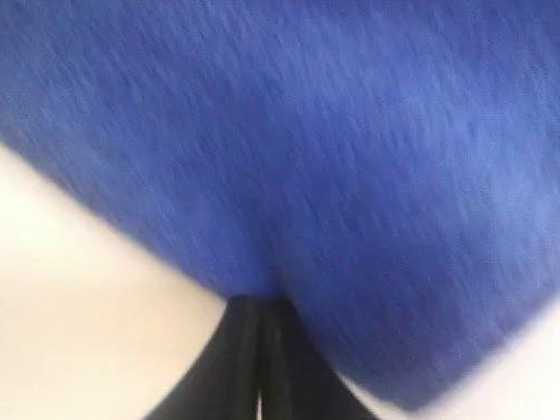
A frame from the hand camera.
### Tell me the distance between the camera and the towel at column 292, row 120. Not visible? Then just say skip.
That's 10.7 cm.

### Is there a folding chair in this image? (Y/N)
N

